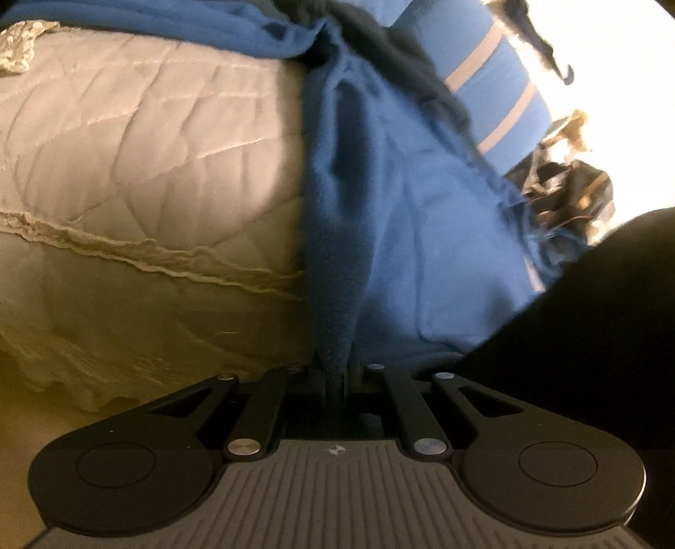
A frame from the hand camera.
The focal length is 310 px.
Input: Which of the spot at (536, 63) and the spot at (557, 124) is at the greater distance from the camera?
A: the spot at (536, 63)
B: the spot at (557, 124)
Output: B: the spot at (557, 124)
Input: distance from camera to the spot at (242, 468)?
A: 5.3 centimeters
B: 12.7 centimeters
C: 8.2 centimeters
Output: A: 5.3 centimeters
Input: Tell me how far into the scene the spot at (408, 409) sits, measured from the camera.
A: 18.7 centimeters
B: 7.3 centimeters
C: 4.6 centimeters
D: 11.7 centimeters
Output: B: 7.3 centimeters
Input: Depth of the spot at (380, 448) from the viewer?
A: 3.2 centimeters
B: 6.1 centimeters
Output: B: 6.1 centimeters
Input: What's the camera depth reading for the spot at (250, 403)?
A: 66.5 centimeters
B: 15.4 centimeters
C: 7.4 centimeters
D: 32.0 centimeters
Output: C: 7.4 centimeters
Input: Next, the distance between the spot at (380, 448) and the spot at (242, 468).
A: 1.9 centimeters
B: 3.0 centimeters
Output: B: 3.0 centimeters
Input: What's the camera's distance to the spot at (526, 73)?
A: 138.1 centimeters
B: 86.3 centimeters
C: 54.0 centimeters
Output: C: 54.0 centimeters
